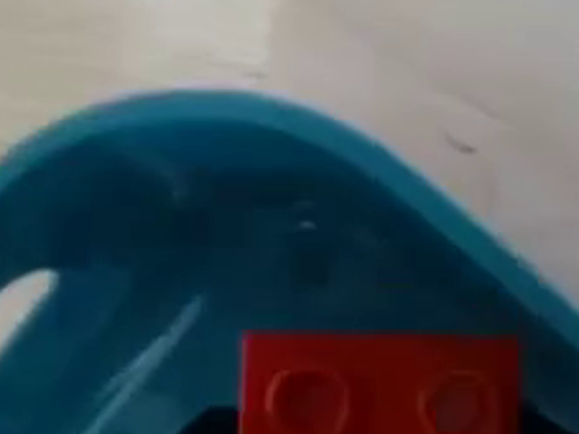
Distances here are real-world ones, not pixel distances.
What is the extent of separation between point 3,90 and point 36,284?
0.112 feet

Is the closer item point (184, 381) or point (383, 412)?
point (383, 412)

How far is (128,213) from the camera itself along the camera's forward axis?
118 mm

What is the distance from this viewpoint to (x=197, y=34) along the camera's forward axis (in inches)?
5.18

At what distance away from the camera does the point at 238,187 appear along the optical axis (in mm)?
118

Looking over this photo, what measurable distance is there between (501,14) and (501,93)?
1.1 cm

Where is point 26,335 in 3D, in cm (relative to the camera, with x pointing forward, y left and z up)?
(12.6, 4.0, -1.8)

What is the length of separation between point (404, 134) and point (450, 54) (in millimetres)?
13

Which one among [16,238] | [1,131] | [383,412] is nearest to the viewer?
[383,412]

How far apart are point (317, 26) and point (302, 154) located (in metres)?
0.024

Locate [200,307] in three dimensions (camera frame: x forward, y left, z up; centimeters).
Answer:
(12.3, 1.3, -1.4)

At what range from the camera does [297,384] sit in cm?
8.6

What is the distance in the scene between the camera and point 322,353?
0.086 metres

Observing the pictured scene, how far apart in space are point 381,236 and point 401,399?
37 mm

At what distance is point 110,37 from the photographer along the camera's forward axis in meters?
0.135

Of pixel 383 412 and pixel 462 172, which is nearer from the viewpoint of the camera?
pixel 383 412

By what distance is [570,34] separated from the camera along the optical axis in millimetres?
119

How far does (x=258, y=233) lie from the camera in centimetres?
12.1

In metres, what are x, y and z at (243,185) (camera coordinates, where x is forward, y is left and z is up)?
(0.118, 0.006, 0.004)

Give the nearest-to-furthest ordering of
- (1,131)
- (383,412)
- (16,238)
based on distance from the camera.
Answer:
(383,412) < (16,238) < (1,131)

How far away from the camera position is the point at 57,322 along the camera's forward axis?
0.124 m

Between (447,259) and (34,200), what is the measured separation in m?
0.059
